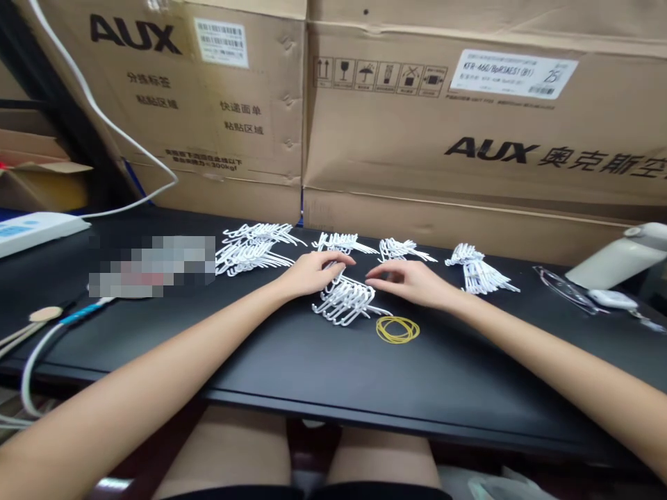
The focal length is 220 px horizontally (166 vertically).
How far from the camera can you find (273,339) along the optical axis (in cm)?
25.6

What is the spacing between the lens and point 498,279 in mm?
351

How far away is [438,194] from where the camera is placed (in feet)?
1.363

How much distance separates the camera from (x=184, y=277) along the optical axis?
1.206 ft

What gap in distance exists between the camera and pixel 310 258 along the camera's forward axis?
1.014 feet

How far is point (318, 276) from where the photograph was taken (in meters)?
0.285

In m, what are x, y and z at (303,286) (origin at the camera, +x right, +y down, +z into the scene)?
(-0.036, 0.059, 0.272)

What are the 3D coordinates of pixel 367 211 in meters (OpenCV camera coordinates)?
(0.073, -0.110, 0.467)

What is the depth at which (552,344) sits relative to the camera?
0.205 metres

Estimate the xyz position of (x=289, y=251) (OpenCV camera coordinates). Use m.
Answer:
(-0.083, 0.003, 0.427)

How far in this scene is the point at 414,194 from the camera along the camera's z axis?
0.423 meters

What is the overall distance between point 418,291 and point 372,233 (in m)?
0.263

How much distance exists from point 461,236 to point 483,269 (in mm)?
149

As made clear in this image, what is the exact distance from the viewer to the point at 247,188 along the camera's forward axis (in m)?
0.471
